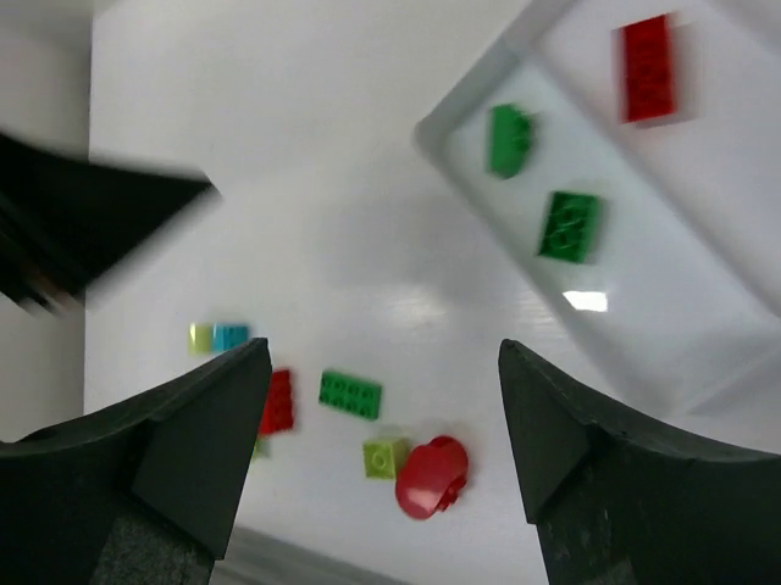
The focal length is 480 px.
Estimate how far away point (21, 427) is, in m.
0.69
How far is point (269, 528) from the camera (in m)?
0.50
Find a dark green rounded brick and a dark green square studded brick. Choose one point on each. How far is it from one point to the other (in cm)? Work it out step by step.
Dark green rounded brick: at (510, 138), depth ≈ 34.0 cm
Dark green square studded brick: at (569, 226), depth ≈ 32.2 cm
Difference in the image plane ≈ 7.4 cm
Depth difference = 34.0 − 32.2 = 1.8 cm
Distance = √(difference in the image plane² + depth difference²) = √(7.4² + 1.8²) = 7.6 cm
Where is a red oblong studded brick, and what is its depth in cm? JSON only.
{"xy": [646, 67], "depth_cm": 29.7}
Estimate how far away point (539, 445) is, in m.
0.10
